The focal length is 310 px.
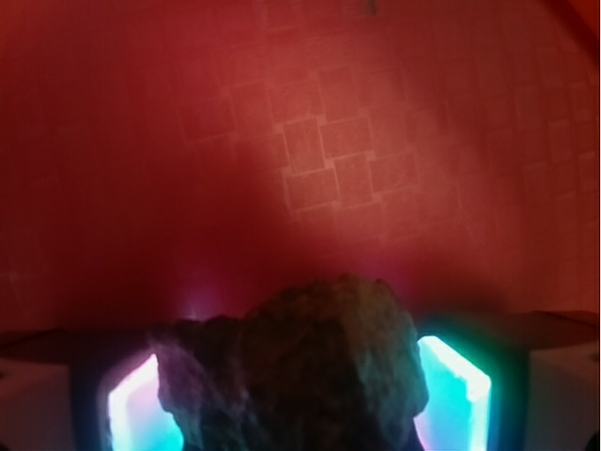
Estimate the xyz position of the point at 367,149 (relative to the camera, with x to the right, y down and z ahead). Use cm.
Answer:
(1.6, -1.6, 6.1)

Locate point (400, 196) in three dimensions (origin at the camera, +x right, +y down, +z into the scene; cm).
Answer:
(2.3, -0.7, 6.3)

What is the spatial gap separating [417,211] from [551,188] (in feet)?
0.111

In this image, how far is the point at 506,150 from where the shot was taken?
2.49 inches

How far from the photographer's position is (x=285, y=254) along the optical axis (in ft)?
0.207

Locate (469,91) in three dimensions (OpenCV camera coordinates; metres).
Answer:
(0.038, -0.028, 0.061)

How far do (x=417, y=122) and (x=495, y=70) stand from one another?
0.021m

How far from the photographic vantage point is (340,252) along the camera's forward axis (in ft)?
0.209

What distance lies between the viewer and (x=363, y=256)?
2.53 inches

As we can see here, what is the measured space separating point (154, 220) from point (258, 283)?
0.024 m

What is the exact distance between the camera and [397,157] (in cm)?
6.2

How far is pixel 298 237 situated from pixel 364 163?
2.0 cm

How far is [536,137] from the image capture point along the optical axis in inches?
2.50

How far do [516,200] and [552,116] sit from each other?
0.82 inches

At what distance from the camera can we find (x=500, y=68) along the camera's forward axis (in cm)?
6.1

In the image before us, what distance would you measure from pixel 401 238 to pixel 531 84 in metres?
0.045

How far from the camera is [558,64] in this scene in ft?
0.202

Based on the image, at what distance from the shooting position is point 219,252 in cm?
6.2
